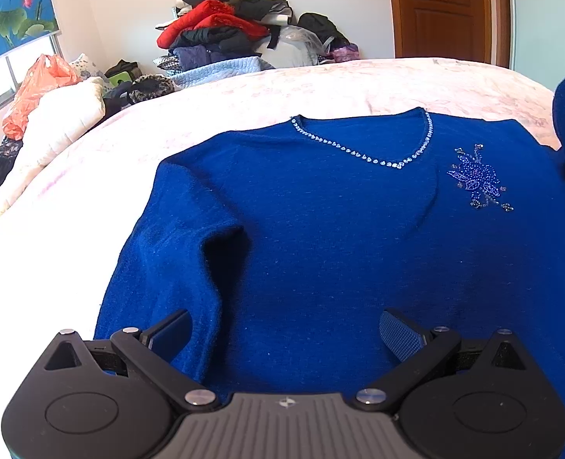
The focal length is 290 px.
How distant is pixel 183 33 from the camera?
145.1 centimetres

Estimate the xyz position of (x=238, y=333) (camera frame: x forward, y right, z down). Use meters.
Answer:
(0.173, -0.028, 0.065)

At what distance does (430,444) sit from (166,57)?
6.731 feet

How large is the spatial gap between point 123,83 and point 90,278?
1.214 metres

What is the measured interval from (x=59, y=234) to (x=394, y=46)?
250.6 centimetres

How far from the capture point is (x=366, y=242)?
210mm

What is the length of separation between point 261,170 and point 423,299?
20.9cm

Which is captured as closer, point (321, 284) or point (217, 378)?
point (217, 378)

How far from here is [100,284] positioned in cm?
23.0

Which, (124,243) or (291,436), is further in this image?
(124,243)

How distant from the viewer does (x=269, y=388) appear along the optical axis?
144 millimetres

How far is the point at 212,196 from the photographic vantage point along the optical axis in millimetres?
271

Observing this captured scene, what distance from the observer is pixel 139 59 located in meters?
2.180

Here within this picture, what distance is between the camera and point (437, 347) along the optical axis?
7.9 centimetres

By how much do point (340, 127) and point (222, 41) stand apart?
1528mm

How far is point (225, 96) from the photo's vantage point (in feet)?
1.852

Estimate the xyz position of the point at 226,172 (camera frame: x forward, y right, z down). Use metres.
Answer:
(0.319, -0.063, -0.064)

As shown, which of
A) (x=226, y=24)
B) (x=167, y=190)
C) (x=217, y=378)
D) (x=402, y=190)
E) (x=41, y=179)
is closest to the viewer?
(x=217, y=378)

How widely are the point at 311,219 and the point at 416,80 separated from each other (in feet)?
1.487

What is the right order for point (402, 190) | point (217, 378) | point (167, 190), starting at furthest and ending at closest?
1. point (167, 190)
2. point (402, 190)
3. point (217, 378)

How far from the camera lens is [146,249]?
0.745 ft

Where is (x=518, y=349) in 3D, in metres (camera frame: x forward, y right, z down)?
(0.068, 0.079, 0.039)
